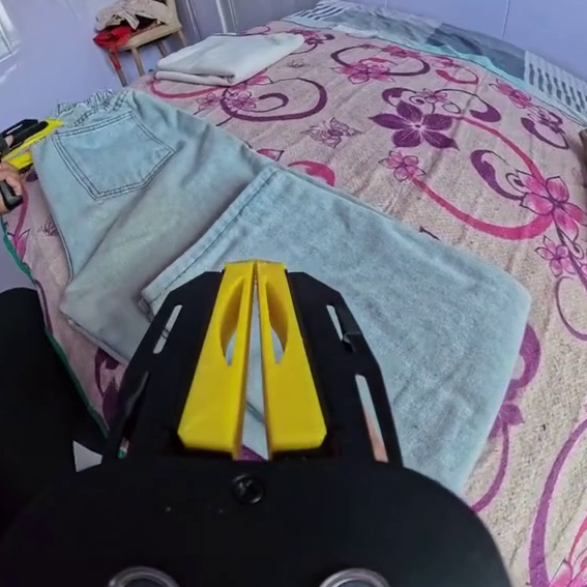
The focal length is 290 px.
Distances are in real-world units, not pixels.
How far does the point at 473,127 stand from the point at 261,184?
39.3cm

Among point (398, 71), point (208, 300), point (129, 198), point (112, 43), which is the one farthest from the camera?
point (112, 43)

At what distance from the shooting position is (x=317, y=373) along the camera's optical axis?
0.253ft

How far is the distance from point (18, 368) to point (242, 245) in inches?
12.00

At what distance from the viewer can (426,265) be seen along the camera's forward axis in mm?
260

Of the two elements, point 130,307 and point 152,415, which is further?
point 130,307

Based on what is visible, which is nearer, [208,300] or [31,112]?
[208,300]

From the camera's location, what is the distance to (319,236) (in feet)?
0.932

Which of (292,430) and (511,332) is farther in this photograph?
(511,332)

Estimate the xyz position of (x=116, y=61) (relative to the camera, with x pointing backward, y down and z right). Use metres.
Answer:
(-1.344, -1.554, -1.148)

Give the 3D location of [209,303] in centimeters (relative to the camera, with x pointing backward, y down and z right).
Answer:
(-9.4, 0.4, -2.7)

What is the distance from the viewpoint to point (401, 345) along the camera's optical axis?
23.1cm

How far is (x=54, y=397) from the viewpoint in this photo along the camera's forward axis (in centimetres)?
25.9

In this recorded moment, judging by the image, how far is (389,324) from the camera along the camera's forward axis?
0.788 ft

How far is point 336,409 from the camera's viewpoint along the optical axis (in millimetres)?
70

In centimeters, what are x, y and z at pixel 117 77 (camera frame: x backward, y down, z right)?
(-151.5, -157.0, -124.2)

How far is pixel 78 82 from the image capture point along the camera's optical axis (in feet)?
4.447

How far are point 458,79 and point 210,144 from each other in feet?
1.868

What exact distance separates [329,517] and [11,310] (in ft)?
1.473

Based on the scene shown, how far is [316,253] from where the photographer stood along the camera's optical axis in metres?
0.277

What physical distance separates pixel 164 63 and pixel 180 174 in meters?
0.465

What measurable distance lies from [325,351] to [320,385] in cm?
1.1

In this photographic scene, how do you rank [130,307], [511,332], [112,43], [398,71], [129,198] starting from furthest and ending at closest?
[112,43]
[398,71]
[129,198]
[130,307]
[511,332]
